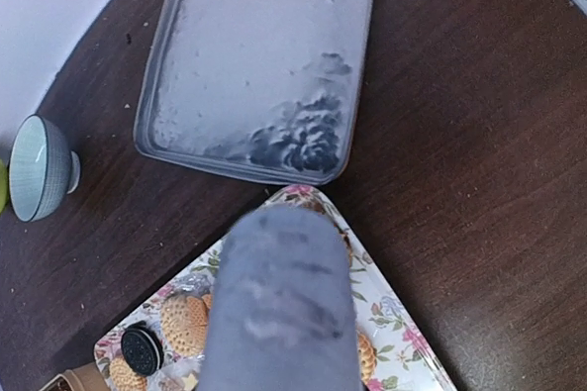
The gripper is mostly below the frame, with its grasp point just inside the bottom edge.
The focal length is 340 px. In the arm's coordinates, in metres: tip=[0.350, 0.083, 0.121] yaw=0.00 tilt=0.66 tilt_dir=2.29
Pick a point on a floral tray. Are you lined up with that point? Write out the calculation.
Floral tray: pixel (410, 383)
Where the gripper would land if it went straight down: (364, 293)
Gap right in the picture: about 0.031 m
Gap up in the picture: about -0.057 m
Picture right, in the arm's axes = (cos(yaw), sin(yaw)) = (cos(0.00), sin(0.00)) = (1.000, 0.000)
Picture up, in the arm's axes = (-sin(yaw), cos(yaw)) = (0.000, 1.000)
Move = gap right * picture right + gap up * picture up = 0.031 * (1.000, 0.000) + (-0.057) * (0.000, 1.000) = (0.031, -0.057) m
Target = tip + move = (0.350, 0.083) + (0.031, -0.057) = (0.381, 0.026) m
Length of the move = sqrt(0.031^2 + (-0.057)^2) = 0.065 m
Lined up (within 0.02 m)? 0.065 >= 0.02, so no
